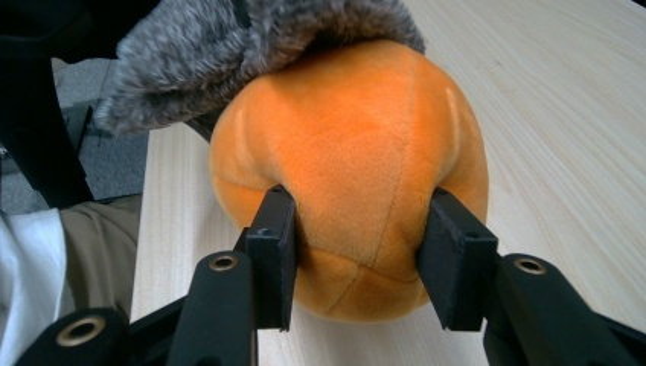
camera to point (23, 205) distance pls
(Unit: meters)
0.992 meters.
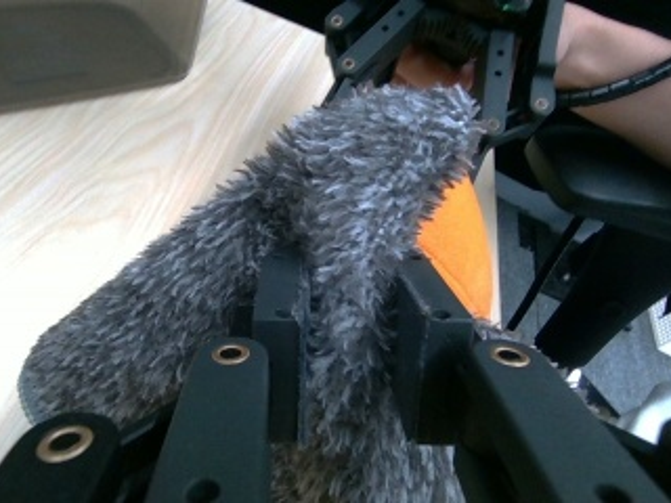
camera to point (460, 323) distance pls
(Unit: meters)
0.079 meters.
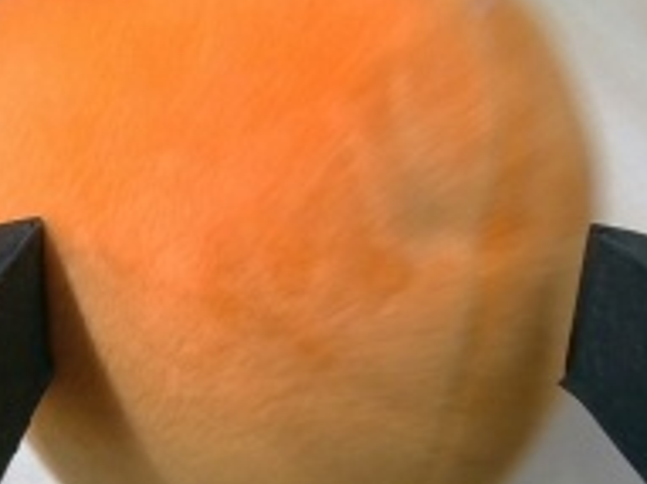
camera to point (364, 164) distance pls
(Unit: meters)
0.100 meters.
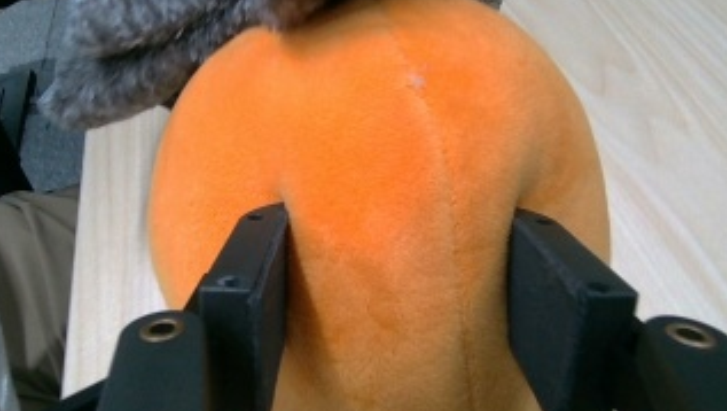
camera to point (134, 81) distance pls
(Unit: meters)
0.144 meters.
